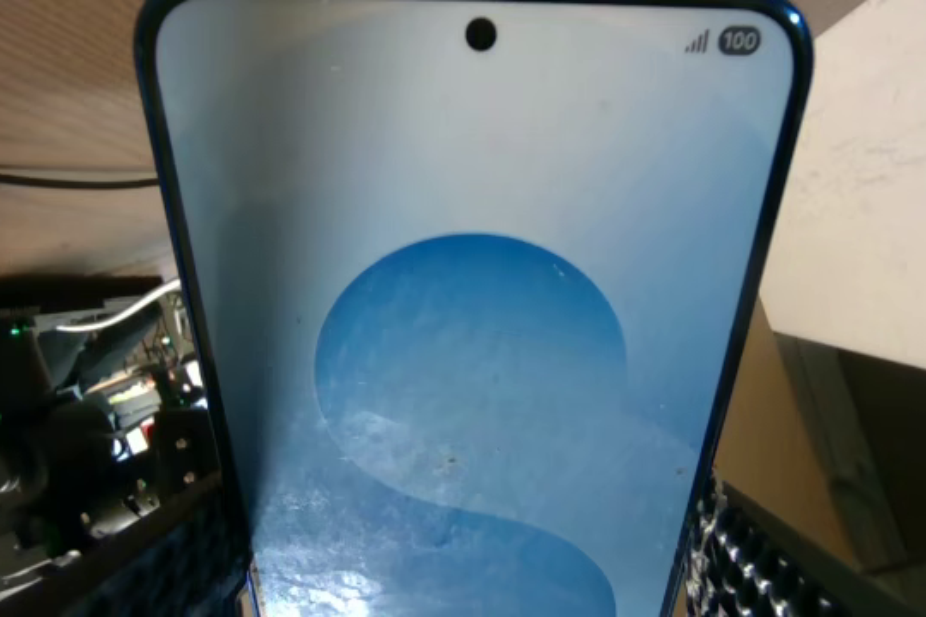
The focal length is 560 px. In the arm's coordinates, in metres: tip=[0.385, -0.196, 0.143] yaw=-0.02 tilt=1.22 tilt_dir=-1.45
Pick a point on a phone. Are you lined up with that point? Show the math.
Phone: at (474, 177)
Going straight down, the gripper lands at: (466, 506)
Gap right in the image ≈ 0.020 m
Gap up in the image ≈ 0.021 m
Image right, in the arm's axes = (cos(yaw), sin(yaw)) = (cos(-0.02), sin(-0.02)) = (1.000, -0.020)
Image up, in the arm's axes = (-sin(yaw), cos(yaw)) = (0.020, 1.000)
Move = gap right × image right + gap up × image up = 0.020 × (1.000, -0.020) + 0.021 × (0.020, 1.000) = (0.020, 0.021) m
Target = tip + move = (0.385, -0.196) + (0.020, 0.021) = (0.405, -0.175) m
Distance to move = √(0.020² + 0.021²) = 0.029 m
Lined up (within 0.02 m)? 0.029 ≥ 0.02, so no
